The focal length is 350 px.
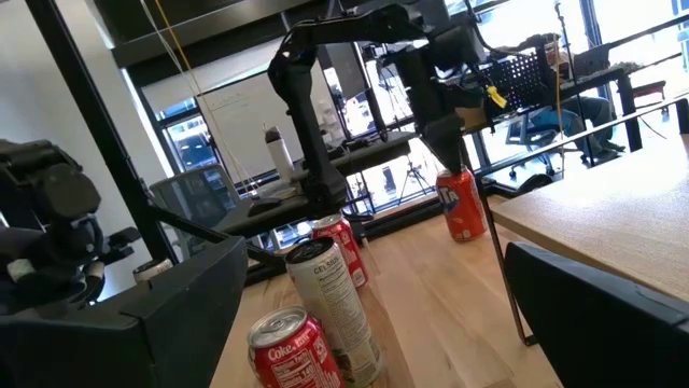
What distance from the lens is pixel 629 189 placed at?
26.1 cm

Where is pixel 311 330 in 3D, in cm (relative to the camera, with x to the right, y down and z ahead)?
(-3.4, 11.4, 29.6)

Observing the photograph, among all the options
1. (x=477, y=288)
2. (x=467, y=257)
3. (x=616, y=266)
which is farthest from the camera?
(x=467, y=257)

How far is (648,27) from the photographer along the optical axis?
357.3cm

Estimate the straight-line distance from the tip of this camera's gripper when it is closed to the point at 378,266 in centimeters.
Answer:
54.3

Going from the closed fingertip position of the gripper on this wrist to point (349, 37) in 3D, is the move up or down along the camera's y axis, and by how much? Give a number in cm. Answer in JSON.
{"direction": "up", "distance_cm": 28.7}

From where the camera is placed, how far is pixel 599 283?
0.253ft

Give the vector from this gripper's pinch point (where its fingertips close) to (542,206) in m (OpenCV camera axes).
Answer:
(0.145, -0.010, 0.176)

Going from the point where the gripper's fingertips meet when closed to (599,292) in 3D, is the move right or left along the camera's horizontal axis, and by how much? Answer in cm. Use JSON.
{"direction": "right", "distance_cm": 4.2}

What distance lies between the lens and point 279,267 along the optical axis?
0.793 metres

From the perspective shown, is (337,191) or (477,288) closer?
(477,288)

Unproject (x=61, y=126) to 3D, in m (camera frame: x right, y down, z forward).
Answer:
(-2.311, -0.547, 2.768)

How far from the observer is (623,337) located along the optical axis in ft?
0.226

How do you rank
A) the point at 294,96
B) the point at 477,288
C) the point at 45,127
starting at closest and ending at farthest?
1. the point at 477,288
2. the point at 294,96
3. the point at 45,127

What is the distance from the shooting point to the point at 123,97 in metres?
3.205

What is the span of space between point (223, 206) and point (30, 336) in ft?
8.624

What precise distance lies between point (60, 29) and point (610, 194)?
0.838 metres

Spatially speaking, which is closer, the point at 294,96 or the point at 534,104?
the point at 294,96

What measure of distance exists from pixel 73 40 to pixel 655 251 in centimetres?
86.3

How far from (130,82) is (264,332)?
3.869m

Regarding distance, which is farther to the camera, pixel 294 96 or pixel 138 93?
pixel 138 93

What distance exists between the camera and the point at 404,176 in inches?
136.14

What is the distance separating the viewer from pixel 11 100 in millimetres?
2409

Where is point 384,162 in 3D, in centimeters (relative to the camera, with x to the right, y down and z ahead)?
(11.3, -11.4, 121.1)

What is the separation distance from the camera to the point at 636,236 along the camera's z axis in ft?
0.659

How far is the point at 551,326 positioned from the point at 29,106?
3499mm

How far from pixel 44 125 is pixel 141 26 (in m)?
1.296
